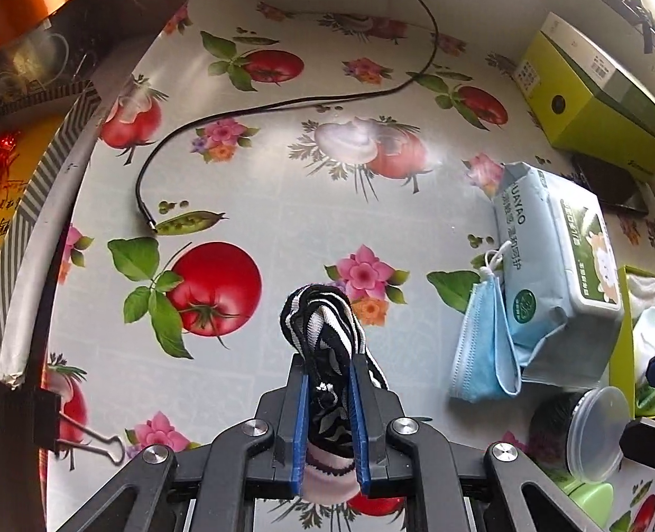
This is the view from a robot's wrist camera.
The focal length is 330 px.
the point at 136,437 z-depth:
17.0 centimeters.
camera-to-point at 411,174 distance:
26.4 centimeters.
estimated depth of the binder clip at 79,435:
16.3 centimeters.
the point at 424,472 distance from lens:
6.0 centimeters.
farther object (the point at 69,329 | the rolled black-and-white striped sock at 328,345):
The point at 69,329.
